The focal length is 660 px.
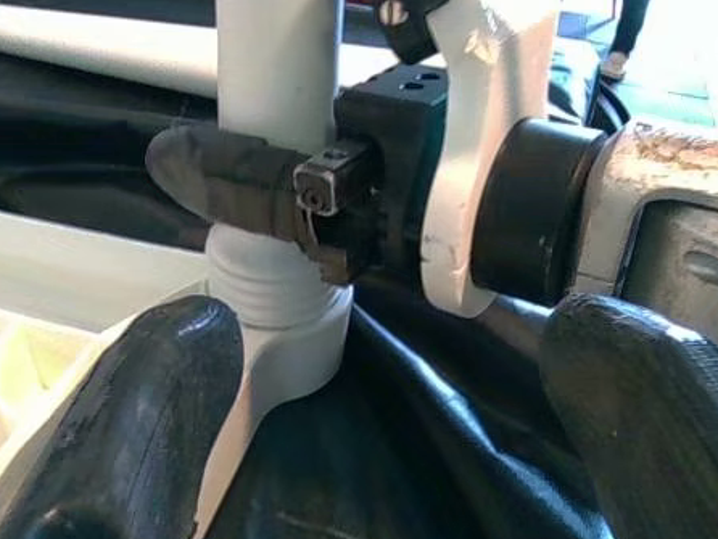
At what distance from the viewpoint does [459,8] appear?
0.142m

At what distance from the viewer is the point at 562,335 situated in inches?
3.85

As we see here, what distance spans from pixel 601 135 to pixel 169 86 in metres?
0.331

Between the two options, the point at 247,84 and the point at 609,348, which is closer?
the point at 609,348

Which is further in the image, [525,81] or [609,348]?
[525,81]

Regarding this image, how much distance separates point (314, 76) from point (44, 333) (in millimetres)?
116

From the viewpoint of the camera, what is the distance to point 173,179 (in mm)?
199

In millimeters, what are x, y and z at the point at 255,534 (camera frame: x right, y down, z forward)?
(-29, 74, 182)

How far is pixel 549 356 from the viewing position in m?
0.103

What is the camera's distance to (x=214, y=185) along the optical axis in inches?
7.37

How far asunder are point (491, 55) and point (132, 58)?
0.348m

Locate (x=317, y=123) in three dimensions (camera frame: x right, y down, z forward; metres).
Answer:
(-0.012, -0.041, 0.184)

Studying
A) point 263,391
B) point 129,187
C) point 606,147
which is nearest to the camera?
point 606,147

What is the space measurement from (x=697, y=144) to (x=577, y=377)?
8.2 centimetres

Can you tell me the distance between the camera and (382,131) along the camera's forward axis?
16.5cm

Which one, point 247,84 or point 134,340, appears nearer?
point 134,340

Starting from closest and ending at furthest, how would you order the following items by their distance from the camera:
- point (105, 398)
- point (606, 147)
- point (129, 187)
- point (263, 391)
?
point (105, 398)
point (606, 147)
point (263, 391)
point (129, 187)

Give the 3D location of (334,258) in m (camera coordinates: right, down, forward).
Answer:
(-0.007, -0.003, 0.175)

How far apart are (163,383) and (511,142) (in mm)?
113

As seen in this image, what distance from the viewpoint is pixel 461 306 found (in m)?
0.170

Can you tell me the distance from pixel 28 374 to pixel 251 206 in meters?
0.092

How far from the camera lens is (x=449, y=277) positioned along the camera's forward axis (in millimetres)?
164

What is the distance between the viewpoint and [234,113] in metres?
0.187
